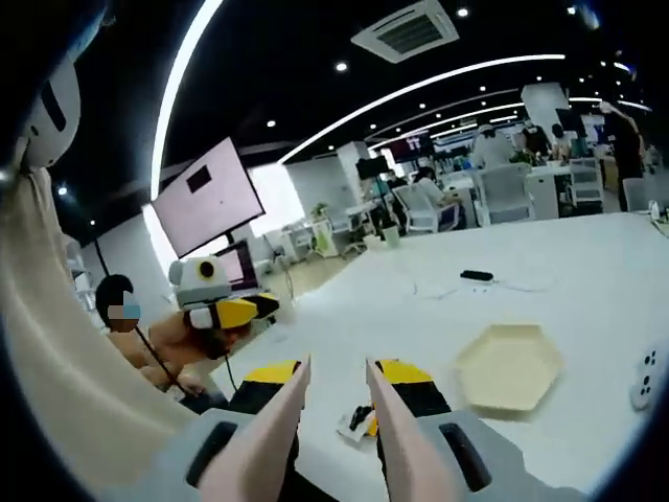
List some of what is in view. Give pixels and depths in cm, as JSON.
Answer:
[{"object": "container", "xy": [509, 367], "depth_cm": 27.9}]

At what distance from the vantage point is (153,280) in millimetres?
3135

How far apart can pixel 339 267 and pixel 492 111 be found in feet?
19.747

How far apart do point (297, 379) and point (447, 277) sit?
0.713 meters

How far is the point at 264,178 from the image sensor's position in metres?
5.110

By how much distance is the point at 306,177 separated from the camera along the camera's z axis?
571.2 centimetres

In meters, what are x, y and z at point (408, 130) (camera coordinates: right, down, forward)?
(1.926, -3.568, 5.163)

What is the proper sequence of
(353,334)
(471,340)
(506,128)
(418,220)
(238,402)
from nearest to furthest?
1. (238,402)
2. (471,340)
3. (353,334)
4. (418,220)
5. (506,128)

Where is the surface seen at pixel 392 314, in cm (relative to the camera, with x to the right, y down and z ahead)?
(15.8, 16.2, 62.3)

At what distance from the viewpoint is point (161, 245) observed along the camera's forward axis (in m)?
3.261

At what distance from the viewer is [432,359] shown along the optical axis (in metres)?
0.403

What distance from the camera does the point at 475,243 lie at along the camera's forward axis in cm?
83.3

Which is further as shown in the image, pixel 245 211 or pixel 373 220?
pixel 373 220

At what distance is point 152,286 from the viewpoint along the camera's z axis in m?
3.111

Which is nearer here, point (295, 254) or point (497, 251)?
point (497, 251)

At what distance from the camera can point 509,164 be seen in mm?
1177

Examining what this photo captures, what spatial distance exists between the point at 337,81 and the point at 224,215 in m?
3.187

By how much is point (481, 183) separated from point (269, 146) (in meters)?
4.361
